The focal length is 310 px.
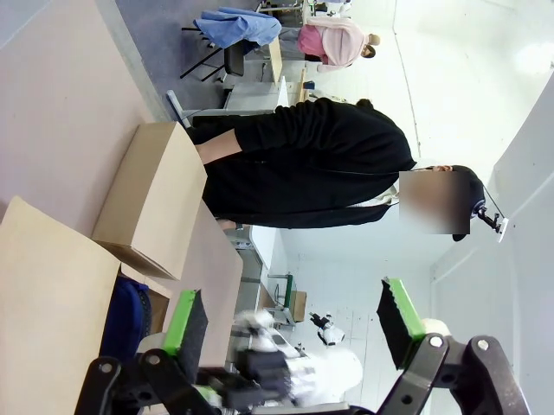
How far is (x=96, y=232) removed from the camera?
0.441 m

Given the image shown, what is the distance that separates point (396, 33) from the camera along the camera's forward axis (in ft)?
10.601

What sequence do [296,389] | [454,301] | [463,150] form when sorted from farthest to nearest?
[454,301]
[463,150]
[296,389]

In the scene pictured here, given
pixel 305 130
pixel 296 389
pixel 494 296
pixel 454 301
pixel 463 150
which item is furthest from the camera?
pixel 454 301

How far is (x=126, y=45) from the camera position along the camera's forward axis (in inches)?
48.83

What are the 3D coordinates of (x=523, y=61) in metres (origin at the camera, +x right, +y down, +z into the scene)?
(2.852, -1.742, 2.506)

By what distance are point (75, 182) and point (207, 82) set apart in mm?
2194

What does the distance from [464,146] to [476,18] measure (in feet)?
5.365

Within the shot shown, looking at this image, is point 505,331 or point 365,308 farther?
point 365,308

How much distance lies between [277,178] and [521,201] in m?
2.440

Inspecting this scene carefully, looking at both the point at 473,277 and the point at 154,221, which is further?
the point at 473,277

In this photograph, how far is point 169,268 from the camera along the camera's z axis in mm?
531

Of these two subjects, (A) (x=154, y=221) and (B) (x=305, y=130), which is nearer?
(A) (x=154, y=221)

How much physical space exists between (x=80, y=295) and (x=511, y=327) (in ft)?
8.990

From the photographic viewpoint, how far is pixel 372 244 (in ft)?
12.101

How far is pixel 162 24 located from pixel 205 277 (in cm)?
160.5

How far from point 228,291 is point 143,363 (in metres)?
1.086

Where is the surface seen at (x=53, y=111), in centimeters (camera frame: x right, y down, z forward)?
(-30.4, -13.6, 33.5)

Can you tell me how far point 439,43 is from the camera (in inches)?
119.73

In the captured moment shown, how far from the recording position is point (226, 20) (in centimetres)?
176.3

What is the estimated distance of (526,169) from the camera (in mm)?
2081

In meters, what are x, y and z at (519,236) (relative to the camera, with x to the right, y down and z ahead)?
(2.045, 0.205, 2.078)

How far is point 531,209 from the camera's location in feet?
6.422
